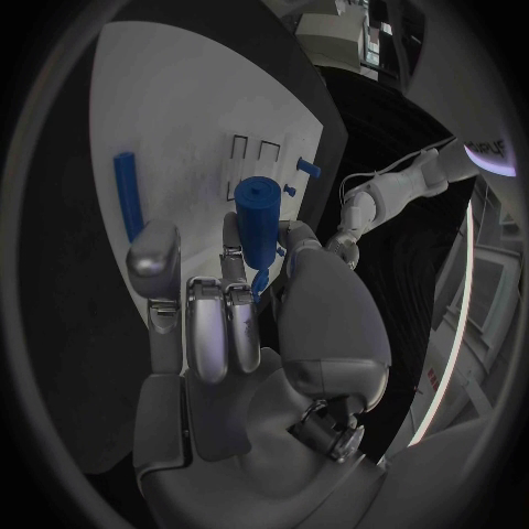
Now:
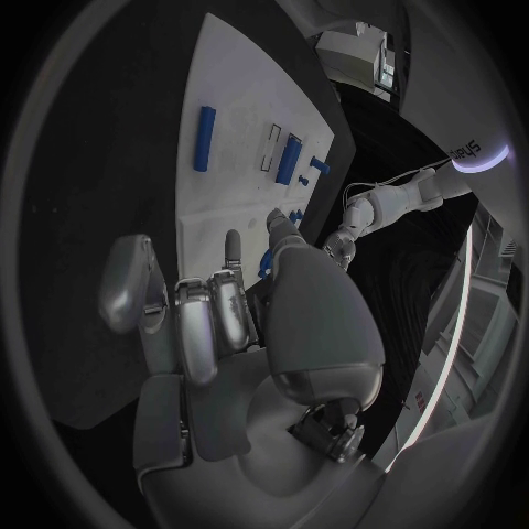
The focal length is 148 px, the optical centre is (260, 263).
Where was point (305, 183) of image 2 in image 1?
[292, 193]
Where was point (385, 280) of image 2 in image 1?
[388, 268]
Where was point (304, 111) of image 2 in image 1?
[281, 106]
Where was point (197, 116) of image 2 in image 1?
[113, 171]
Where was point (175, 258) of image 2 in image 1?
[145, 324]
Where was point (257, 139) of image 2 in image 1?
[215, 162]
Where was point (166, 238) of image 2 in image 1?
[128, 311]
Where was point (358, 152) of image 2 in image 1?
[350, 137]
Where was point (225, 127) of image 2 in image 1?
[161, 165]
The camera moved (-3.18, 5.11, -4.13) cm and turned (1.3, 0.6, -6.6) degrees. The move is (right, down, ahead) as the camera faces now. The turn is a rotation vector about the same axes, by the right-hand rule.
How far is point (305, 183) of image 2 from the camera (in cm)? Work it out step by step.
Same point in image 1: (292, 193)
Lens distortion: too large to triangulate
Depth ≈ 28.6 cm
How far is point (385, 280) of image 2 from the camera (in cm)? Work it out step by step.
Same point in image 1: (388, 268)
Lens distortion: too large to triangulate
Depth ≈ 87.2 cm
